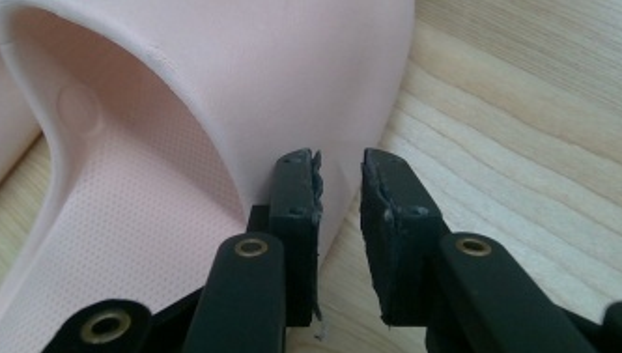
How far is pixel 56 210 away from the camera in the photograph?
0.527 feet

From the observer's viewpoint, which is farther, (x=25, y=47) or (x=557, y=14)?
(x=557, y=14)

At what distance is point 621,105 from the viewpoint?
0.467ft

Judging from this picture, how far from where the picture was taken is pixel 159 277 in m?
0.140

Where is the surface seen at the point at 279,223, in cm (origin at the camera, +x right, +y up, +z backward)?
(-0.6, -0.9, -7.7)

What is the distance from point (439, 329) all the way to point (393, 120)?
0.308 ft

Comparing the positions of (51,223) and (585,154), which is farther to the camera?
(51,223)

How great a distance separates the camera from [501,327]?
0.055 meters

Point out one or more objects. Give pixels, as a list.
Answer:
- strap (219, 42)

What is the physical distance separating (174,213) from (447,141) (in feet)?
0.343

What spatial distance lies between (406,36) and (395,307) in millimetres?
112

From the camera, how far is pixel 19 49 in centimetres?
11.1

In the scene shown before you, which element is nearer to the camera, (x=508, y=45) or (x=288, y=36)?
(x=288, y=36)

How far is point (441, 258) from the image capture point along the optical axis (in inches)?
2.85

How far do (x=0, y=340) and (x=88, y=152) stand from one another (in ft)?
0.240

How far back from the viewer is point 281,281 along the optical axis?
65 millimetres

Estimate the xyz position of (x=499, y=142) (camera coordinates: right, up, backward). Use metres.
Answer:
(0.067, 0.012, -0.145)

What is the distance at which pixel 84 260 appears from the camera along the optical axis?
148mm
